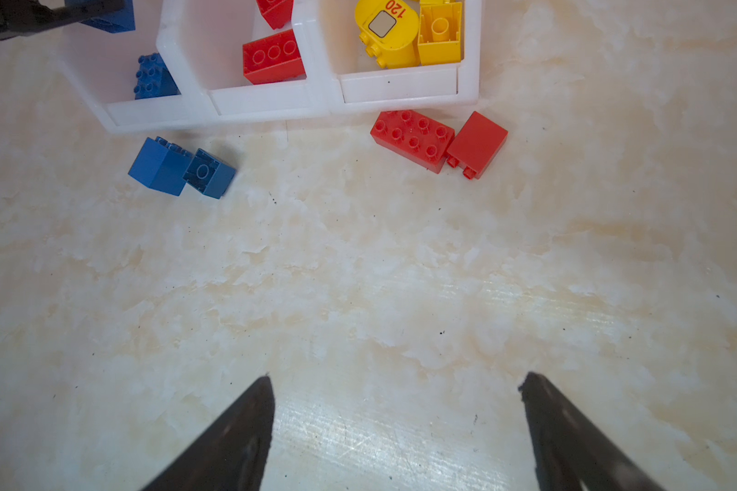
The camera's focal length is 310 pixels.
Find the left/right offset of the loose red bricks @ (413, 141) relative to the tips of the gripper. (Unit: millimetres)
Right by 13 millimetres
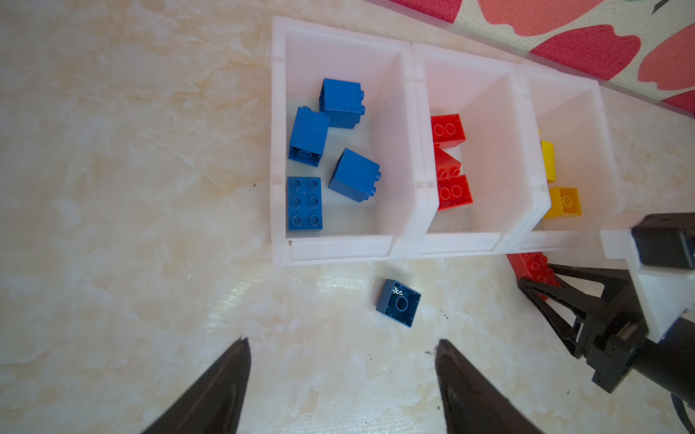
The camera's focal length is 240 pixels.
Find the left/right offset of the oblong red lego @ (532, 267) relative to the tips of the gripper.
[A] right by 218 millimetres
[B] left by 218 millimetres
A
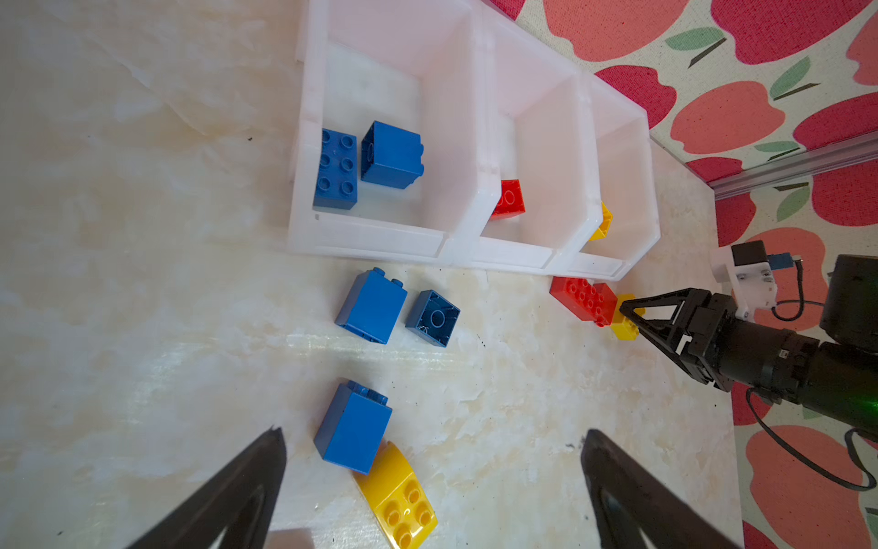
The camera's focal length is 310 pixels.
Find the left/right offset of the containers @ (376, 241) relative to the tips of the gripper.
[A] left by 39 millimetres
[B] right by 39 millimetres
A
